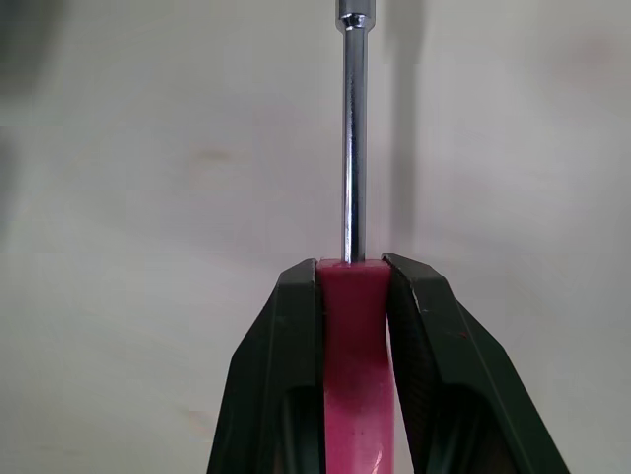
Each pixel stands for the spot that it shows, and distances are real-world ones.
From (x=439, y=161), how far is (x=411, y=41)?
0.106 ft

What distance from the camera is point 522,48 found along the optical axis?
0.097 metres

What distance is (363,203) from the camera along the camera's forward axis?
0.095 metres

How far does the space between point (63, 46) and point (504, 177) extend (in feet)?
0.439

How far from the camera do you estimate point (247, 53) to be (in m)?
0.106

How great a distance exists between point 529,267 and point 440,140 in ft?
0.135

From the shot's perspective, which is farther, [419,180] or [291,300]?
[419,180]

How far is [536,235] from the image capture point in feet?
0.329

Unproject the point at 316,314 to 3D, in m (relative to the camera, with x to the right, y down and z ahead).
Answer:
(0.000, 0.014, 0.071)

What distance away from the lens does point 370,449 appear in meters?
0.091

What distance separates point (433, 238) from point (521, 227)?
0.076ft

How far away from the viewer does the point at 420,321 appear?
0.223ft

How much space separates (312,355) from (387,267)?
36mm

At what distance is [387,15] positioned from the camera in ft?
0.328

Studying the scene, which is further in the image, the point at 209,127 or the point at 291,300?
the point at 209,127

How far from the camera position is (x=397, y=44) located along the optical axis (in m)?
0.100

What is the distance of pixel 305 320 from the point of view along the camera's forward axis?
68mm

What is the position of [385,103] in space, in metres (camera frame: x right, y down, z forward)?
(0.019, -0.036, 0.102)

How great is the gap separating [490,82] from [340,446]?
99mm

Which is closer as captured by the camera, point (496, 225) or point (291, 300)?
point (291, 300)

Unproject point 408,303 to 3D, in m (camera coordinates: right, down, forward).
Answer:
(0.018, 0.013, 0.075)
